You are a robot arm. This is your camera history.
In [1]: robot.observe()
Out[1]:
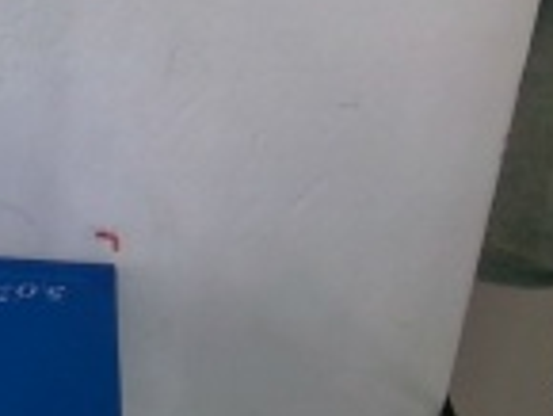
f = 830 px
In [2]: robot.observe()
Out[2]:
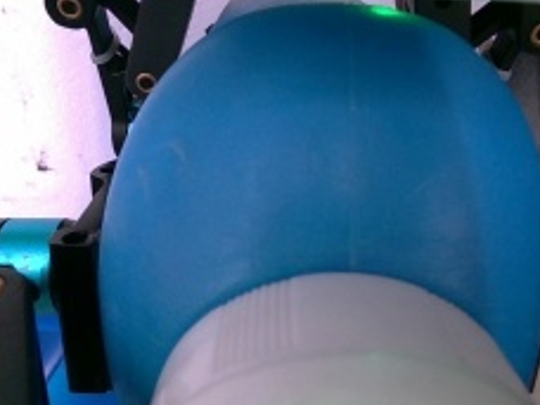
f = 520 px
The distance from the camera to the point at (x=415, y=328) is 6.3 cm.
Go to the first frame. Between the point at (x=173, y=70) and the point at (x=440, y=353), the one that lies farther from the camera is the point at (x=440, y=353).
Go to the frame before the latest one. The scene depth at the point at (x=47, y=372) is 23.5 cm.
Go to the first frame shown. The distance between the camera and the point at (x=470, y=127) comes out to 32.6 cm.
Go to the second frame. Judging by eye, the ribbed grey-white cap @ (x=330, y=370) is 5.5 cm from the camera.
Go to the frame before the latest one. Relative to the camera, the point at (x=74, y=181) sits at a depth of 30.0 cm.
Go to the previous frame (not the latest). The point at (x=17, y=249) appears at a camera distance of 30.4 cm.
